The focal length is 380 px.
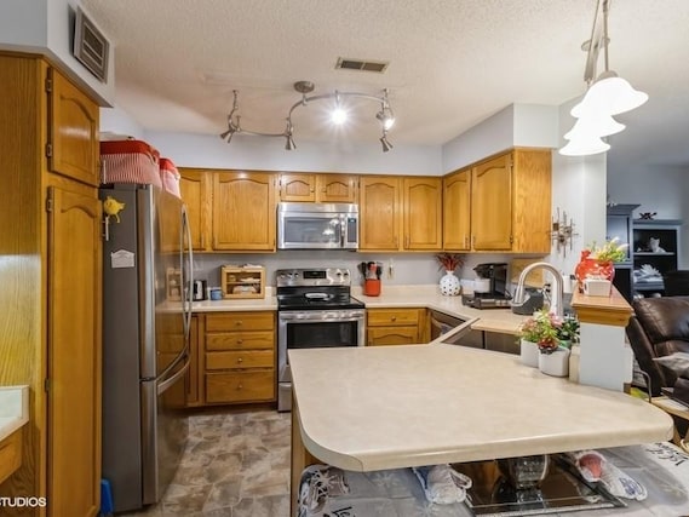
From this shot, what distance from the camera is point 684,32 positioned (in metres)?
1.87

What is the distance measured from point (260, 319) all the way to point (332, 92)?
1811 mm

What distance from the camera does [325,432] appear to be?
2.81 feet

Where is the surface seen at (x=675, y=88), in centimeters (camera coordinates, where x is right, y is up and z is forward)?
(216, 111, 255)

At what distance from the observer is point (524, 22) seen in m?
1.76

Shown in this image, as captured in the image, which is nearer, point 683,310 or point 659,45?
point 659,45

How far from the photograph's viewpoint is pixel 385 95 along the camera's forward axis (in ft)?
8.31

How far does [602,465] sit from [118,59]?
2734mm

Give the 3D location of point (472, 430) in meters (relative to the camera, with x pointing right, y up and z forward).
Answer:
(0.30, -0.40, 0.89)

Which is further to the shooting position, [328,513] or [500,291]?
[500,291]

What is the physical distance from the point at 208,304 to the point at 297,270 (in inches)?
36.2

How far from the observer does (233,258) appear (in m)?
3.63

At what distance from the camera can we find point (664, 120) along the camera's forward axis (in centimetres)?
320

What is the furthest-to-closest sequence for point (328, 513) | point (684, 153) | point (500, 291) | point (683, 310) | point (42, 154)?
1. point (684, 153)
2. point (500, 291)
3. point (683, 310)
4. point (42, 154)
5. point (328, 513)

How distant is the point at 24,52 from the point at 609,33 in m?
2.52

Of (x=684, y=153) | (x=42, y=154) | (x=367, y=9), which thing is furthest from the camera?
(x=684, y=153)

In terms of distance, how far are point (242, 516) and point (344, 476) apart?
4.00 feet

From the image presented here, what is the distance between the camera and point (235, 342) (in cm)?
303

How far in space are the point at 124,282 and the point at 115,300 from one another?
0.10 metres

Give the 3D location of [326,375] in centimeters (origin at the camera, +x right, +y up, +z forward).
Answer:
(-6, -40, 127)

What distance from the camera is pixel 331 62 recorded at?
2.10 m

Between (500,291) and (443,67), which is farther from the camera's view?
(500,291)

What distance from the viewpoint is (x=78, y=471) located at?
1.57 meters
